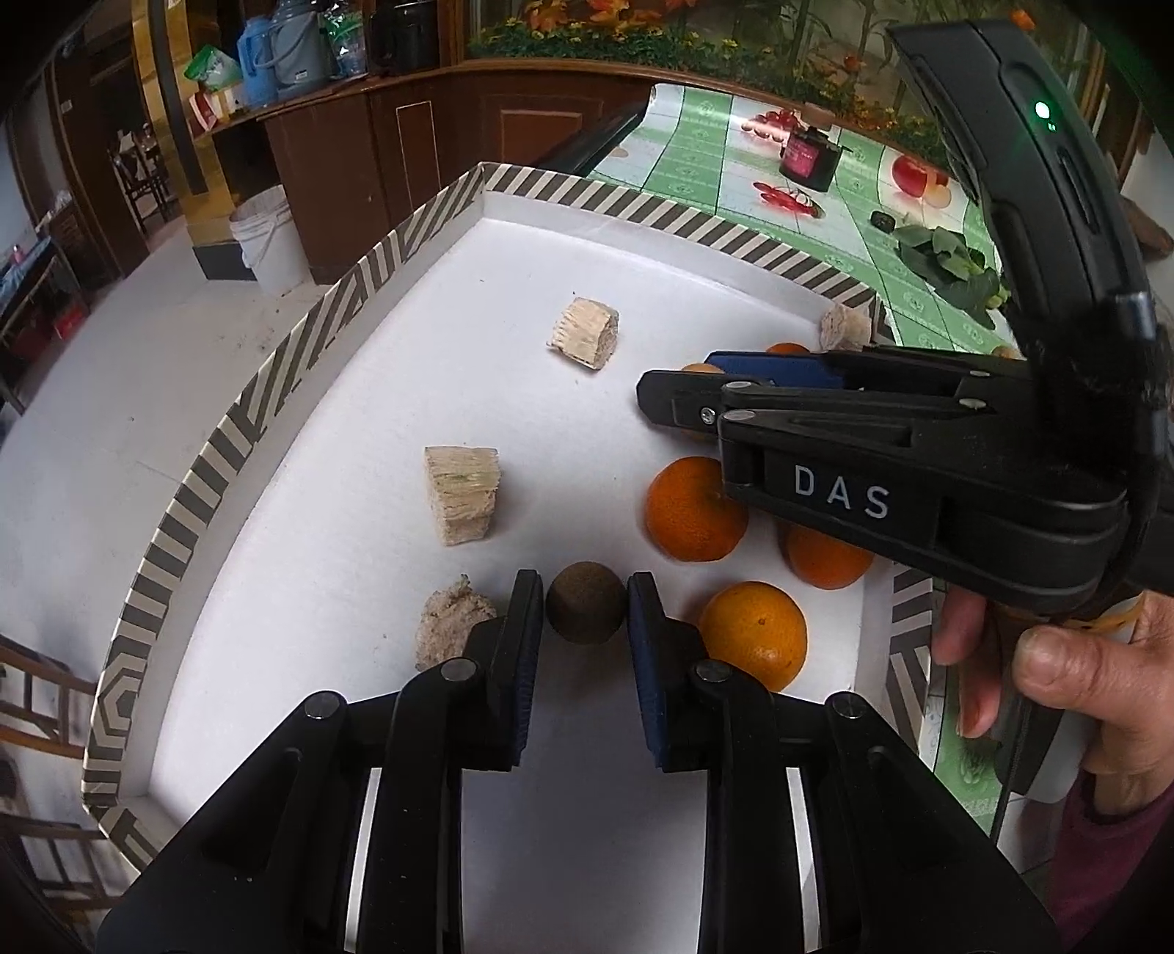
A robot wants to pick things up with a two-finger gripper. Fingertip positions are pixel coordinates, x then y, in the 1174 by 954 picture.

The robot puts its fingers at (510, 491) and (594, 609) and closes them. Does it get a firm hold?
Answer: No

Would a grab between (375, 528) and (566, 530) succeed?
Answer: Yes

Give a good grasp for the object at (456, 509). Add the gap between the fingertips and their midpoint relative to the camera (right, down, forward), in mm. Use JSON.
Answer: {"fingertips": [[398, 509], [536, 503]], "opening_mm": 43, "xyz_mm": [-35, 8, 133]}

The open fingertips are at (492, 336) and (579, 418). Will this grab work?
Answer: No

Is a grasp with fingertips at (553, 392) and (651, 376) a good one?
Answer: No

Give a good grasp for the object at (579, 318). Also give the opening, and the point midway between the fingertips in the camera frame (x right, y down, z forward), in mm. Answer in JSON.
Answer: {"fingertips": [[528, 335], [641, 354]], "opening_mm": 46, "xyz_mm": [1, -54, 172]}

